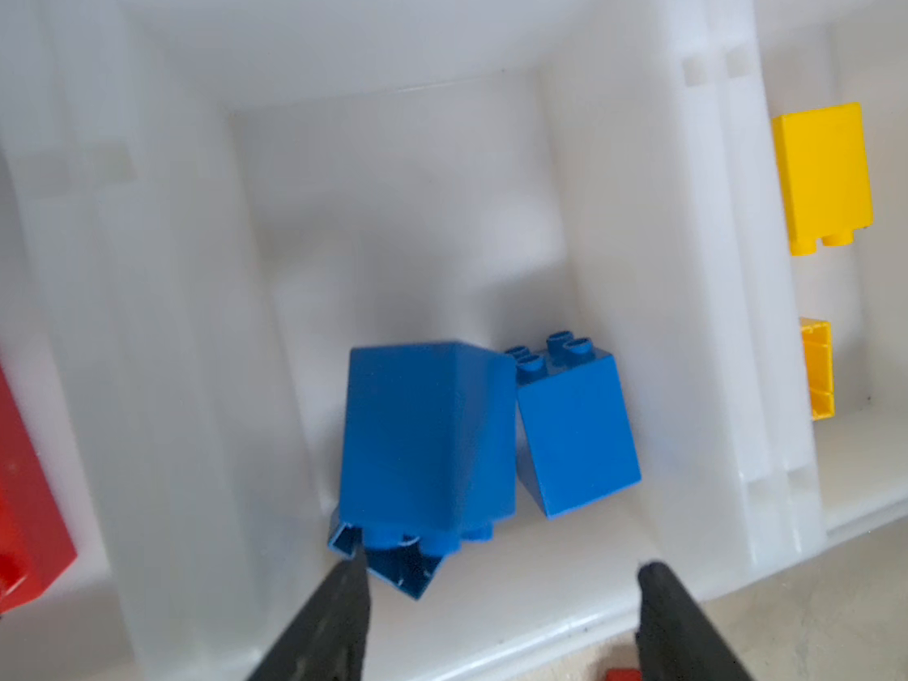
tool tip to the blue brick at (429, 436) along axis: 3.4 cm
the blue brick at (429, 436) in-plane gripper correction: 1.5 cm to the left, then 0.4 cm up
